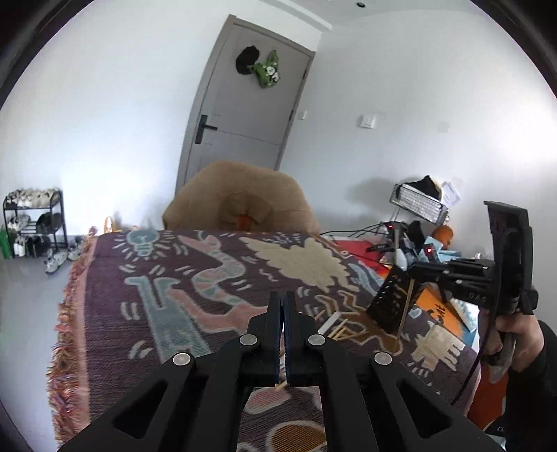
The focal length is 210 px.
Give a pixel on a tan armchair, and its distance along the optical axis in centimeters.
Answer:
(240,205), 77.2 centimeters

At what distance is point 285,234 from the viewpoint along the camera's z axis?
667mm

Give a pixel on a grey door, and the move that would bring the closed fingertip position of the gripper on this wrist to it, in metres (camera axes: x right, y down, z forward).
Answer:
(244,104), offset (-0.286, -1.119, 1.298)

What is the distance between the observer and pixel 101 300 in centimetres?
22.5

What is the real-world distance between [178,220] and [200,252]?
0.30m

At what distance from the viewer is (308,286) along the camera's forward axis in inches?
17.32

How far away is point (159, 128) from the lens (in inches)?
47.64

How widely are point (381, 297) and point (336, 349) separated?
1.183 feet

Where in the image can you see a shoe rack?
(33, 223)

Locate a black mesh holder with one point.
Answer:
(392, 303)

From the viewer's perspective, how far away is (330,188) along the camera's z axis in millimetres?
1375

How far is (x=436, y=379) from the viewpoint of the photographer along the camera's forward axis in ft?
0.81

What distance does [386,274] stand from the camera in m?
0.62

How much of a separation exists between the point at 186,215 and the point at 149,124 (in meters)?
1.09

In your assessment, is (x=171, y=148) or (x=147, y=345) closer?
(x=147, y=345)

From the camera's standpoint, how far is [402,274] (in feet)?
1.12

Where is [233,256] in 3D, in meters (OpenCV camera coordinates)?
(-0.104, 0.033, 0.461)

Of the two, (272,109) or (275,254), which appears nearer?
(275,254)

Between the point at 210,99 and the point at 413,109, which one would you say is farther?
the point at 210,99

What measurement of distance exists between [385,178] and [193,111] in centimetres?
137.6

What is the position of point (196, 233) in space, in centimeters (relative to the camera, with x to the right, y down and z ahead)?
(-20.9, -2.1, 50.6)
